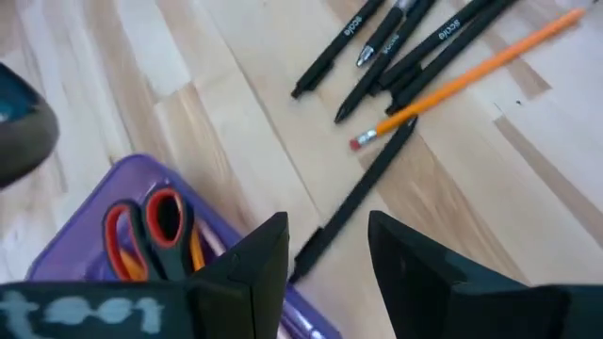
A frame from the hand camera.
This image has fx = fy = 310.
<question>Side offset from my fingertips to the red-handled scissors at (160, 220)?
A) right 11.5 cm B) left 11.5 cm</question>
<answer>B</answer>
<question>Figure out whether the slim black pen at (356, 93) lies left or right of the hand.
A) left B) right</question>
<answer>B</answer>
<question>Determine if the end effector, advanced 30 cm along its pointing direction, would still be short of the slim black pen at (356, 93).
A) No B) Yes</question>
<answer>A</answer>
